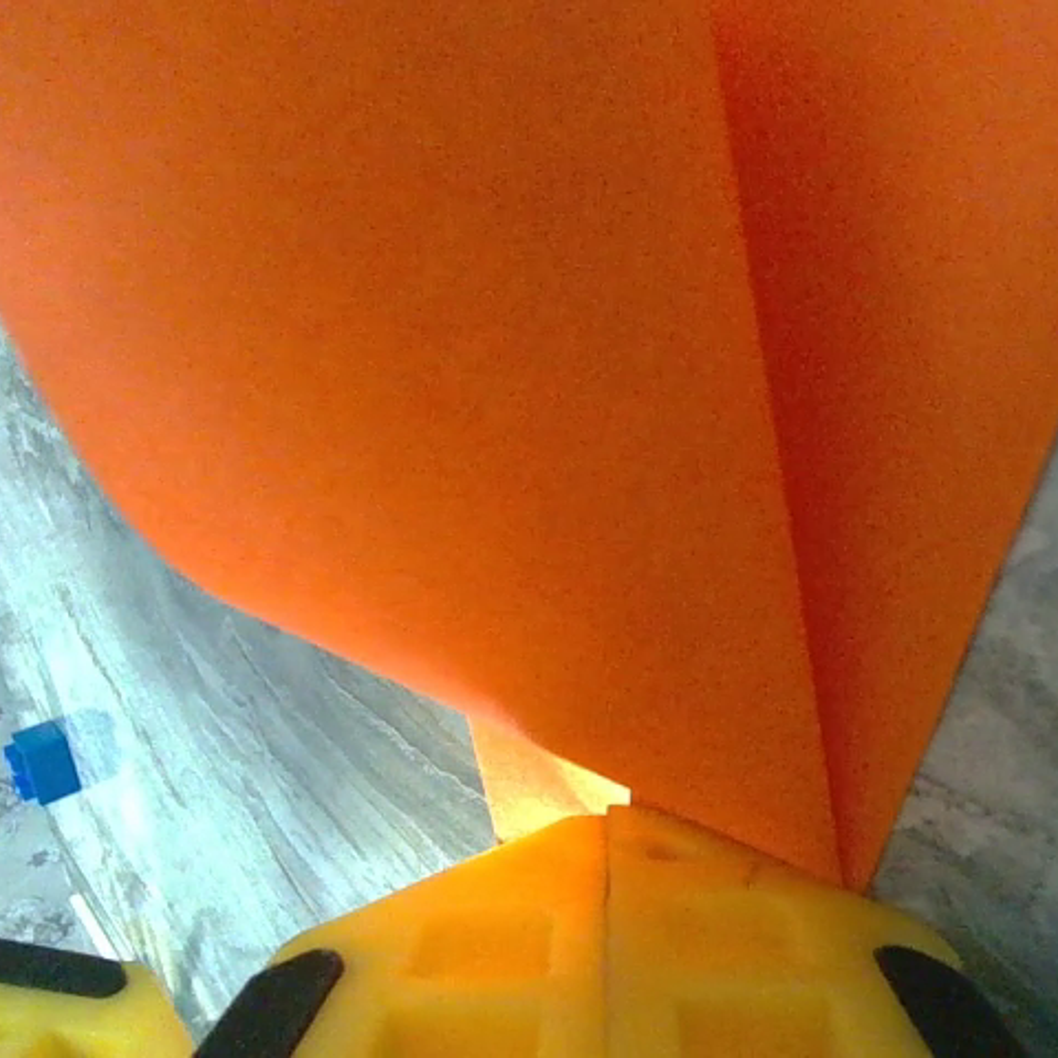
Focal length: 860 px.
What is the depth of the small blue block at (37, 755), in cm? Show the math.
Physical span ≈ 3.8 cm
Endpoints: (29, 729), (53, 800)
Span in the image = √((53 − 29)² + (800 − 729)²) = 75 px
Depth = focal length × physical span ÷ span in the image = 860 × 3.8 ÷ 75 = 43.6 cm
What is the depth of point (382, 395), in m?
0.10
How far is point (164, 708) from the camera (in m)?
0.25
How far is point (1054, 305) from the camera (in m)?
0.05
